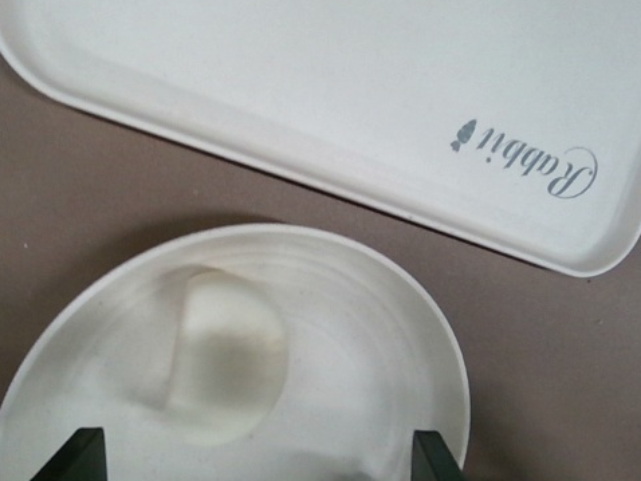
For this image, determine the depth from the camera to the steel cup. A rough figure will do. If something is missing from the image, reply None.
None
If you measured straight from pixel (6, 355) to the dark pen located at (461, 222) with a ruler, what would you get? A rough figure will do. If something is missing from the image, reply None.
None
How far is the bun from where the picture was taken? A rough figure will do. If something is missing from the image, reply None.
8 inches
